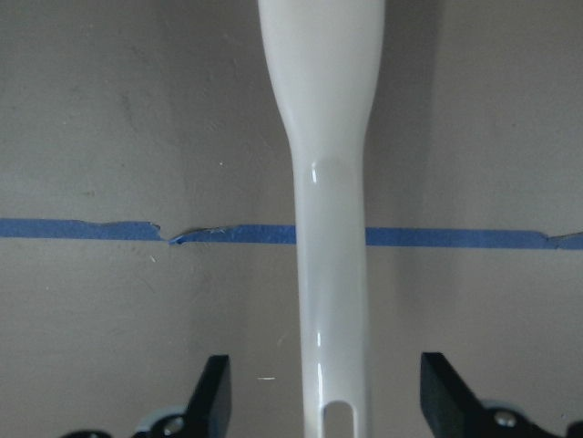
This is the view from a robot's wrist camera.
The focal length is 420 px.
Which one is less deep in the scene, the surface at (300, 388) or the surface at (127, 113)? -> The surface at (127, 113).
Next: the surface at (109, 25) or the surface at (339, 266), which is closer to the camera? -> The surface at (339, 266).
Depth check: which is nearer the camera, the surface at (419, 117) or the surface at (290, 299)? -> The surface at (419, 117).
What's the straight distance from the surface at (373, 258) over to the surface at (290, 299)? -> Around 48 mm.
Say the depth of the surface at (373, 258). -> Around 211 mm.
